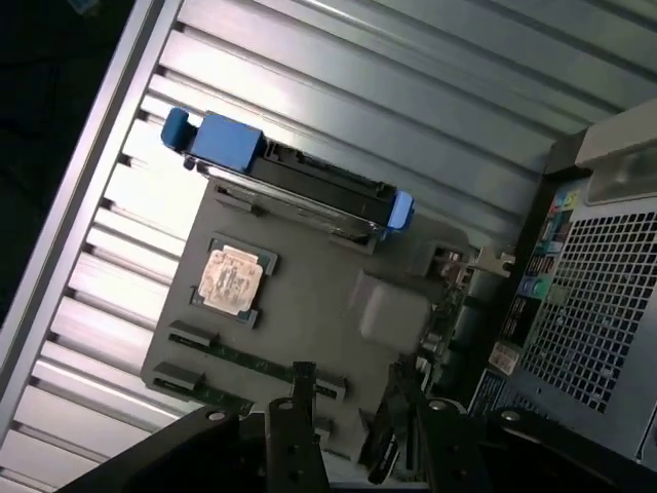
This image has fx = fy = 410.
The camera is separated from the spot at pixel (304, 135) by 13.2 in.
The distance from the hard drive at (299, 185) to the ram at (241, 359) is 7.2 in.
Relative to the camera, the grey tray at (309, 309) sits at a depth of 12.9 in.
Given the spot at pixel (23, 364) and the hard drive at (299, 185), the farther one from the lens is the spot at pixel (23, 364).
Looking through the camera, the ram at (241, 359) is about 12.4 in away.
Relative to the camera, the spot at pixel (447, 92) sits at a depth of 13.2 in.
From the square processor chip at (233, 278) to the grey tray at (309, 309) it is 2.6 in.
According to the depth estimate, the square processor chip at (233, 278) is 12.3 in from the camera.
